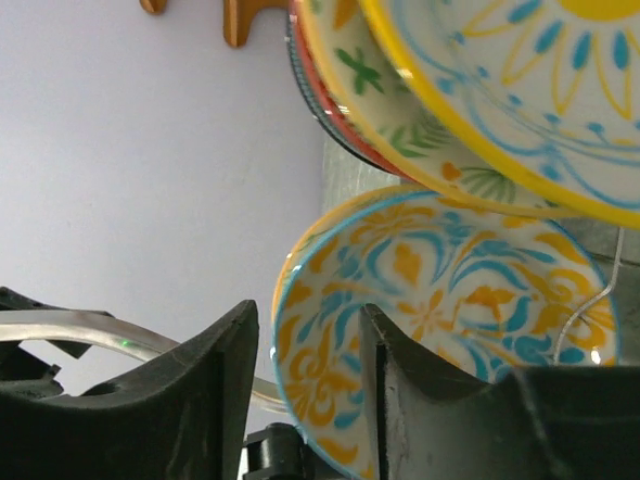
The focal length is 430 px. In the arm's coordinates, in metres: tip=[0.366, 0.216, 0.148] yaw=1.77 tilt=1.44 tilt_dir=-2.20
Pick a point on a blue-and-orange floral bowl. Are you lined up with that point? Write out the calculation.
Blue-and-orange floral bowl: at (484, 287)
Where the gripper would land if lowered vertically: (595, 296)
Offset right in the image: about -0.032 m
Offset up in the image: about 0.000 m
Image right, in the arm's axes = (cos(yaw), sin(yaw)) = (cos(1.77), sin(1.77)) = (-0.198, 0.980)
Image up, in the arm's axes = (-sin(yaw), cos(yaw)) = (-0.980, -0.198)
Move = offset right * image right + offset up * image up = -0.032 * (-0.198, 0.980) + 0.000 * (-0.980, -0.198) = (0.006, -0.031) m
Goal = tip + move = (0.366, 0.216) + (0.006, -0.031) = (0.372, 0.185) m
Distance to move = sqrt(0.006^2 + (-0.031)^2) = 0.032 m
Lined up (within 0.02 m)? 0.032 >= 0.02, so no
